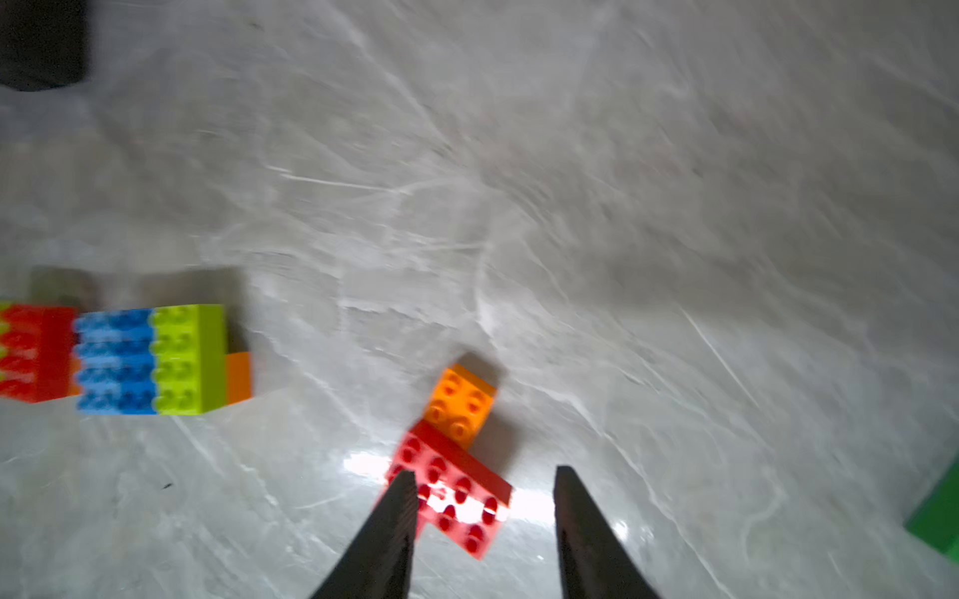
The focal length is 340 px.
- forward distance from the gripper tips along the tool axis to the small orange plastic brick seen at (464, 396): 8.5 cm
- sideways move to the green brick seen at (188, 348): left: 17.8 cm
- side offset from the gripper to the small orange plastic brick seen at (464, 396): left: 0.8 cm
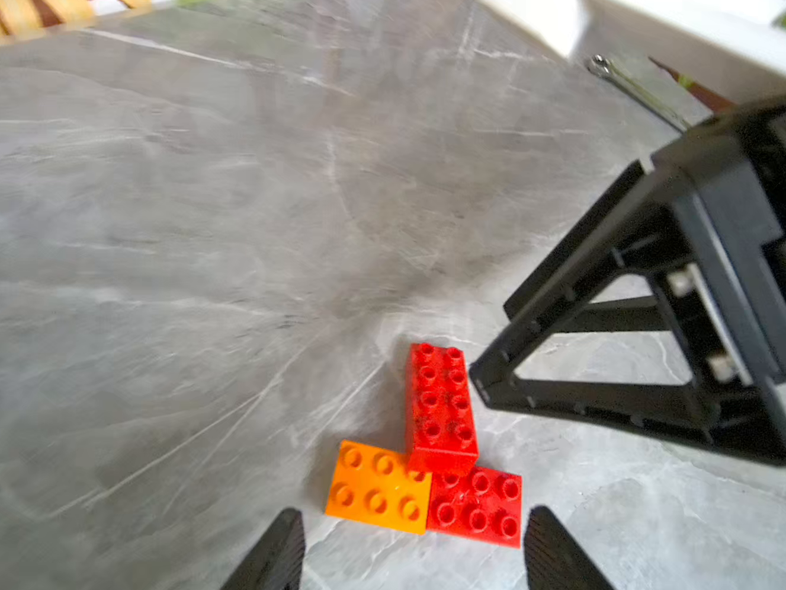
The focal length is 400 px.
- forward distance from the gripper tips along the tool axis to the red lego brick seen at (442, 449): 7.6 cm
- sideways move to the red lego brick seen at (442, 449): right: 1.3 cm
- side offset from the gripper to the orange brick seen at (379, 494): left: 1.7 cm
